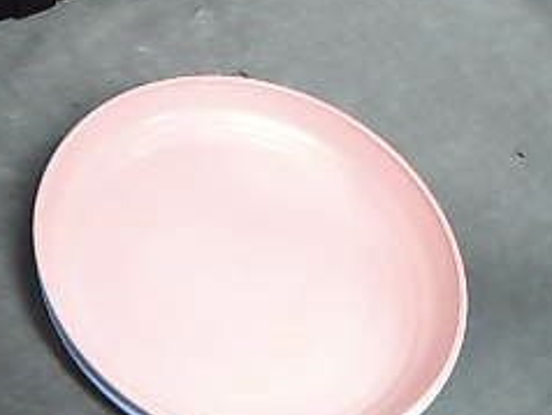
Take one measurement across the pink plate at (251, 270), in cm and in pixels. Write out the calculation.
True size ≈ 20.1 cm
Opposite edges: (61, 144), (438, 389)
Size in the image = √((438 - 61)² + (389 - 144)²) = 450 px
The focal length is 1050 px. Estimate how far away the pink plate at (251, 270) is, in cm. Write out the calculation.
Depth = focal length × true size / size in the image = 1050 × 20.1 / 450 = 46.9 cm
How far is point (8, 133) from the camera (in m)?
0.51
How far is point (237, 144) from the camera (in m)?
0.53
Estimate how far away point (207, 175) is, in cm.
51.8
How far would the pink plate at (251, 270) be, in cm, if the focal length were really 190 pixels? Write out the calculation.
Depth = focal length × true size / size in the image = 190 × 20.1 / 450 = 8.5 cm
